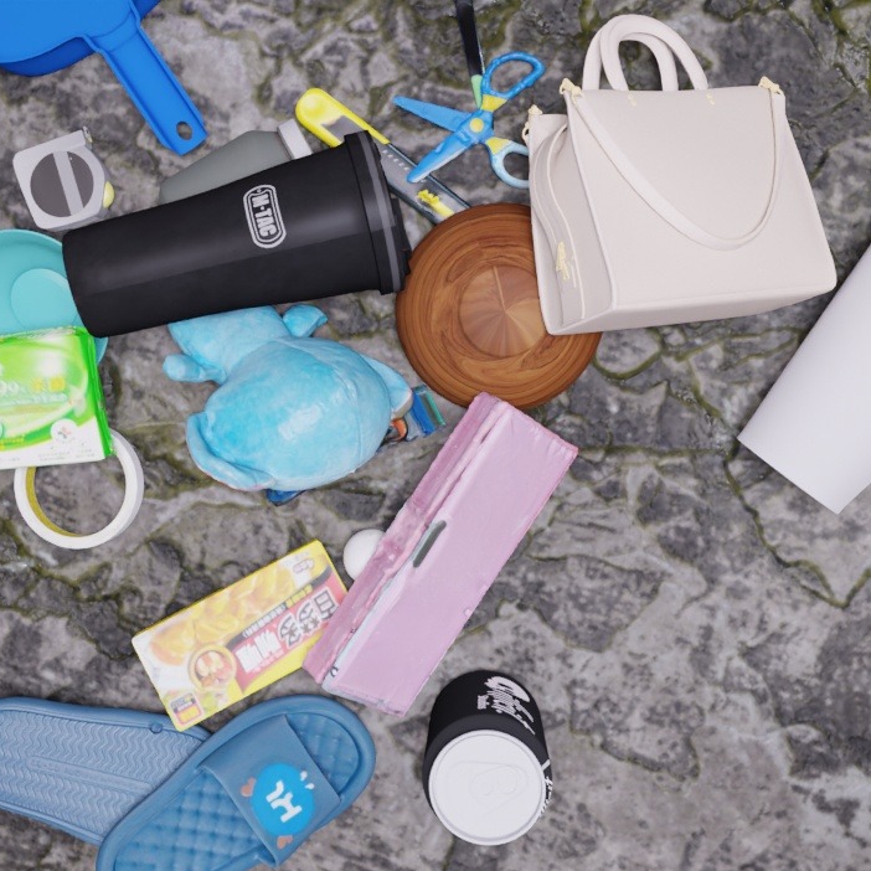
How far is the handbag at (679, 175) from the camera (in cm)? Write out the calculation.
Endpoints: (638, 14), (638, 328)
Actual size ≈ 20.2 cm
Apparent size = 328 - 14 = 314 px
Focal length ≈ 1140 px
Distance = focal length · actual size / apparent size = 1140 · 20.2 / 314 = 73.3 cm
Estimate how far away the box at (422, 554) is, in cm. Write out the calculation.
Endpoints: (531, 417), (342, 698)
Actual size ≈ 23.4 cm
Apparent size = √((531 - 342)² + (698 - 417)²) = 339 px
Distance = focal length · actual size / apparent size = 1140 · 23.4 / 339 = 78.7 cm
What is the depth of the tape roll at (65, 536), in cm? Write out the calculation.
Endpoints: (21, 516), (142, 466)
Actual size ≈ 9.7 cm
Apparent size = √((142 - 21)² + (516 - 466)²) = 131 px
Distance = focal length · actual size / apparent size = 1140 · 9.7 / 131 = 84.4 cm
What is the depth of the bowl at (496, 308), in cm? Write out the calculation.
Endpoints: (440, 222), (542, 405)
Actual size ≈ 14.2 cm
Apparent size = √((542 - 440)² + (405 - 222)²) = 210 px
Distance = focal length · actual size / apparent size = 1140 · 14.2 / 210 = 77.1 cm
